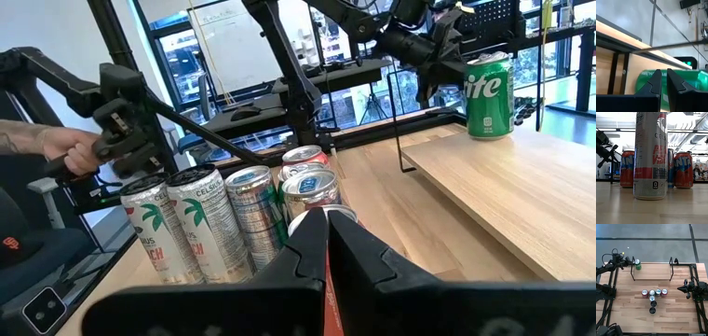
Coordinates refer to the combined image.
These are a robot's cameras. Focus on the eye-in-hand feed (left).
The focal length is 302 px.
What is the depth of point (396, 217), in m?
0.434
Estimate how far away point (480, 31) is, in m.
2.084
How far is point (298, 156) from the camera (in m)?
0.398
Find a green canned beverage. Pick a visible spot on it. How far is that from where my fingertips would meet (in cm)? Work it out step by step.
Where the fingertips would meet: pixel (333, 219), depth ~ 10.9 cm
Green canned beverage: pixel (489, 93), depth ~ 45.1 cm
Forward = object depth - fingertip depth = 45.1 - 10.9 = 34.2 cm
Right of the fingertips ~ 26.9 cm
Down from the fingertips ~ -13.1 cm
Total distance = sqrt(forward**2 + right**2 + down**2) = sqrt(34.2**2 + 26.9**2 + (-13.1)**2) = 45.4 cm
